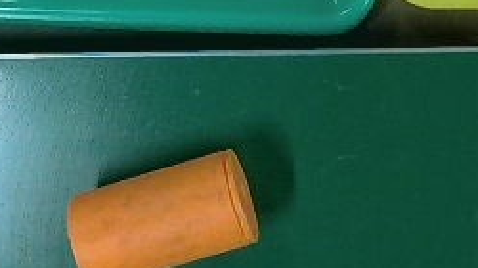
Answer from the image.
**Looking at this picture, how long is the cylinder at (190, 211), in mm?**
89

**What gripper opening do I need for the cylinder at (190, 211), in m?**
0.05

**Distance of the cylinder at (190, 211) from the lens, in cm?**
42

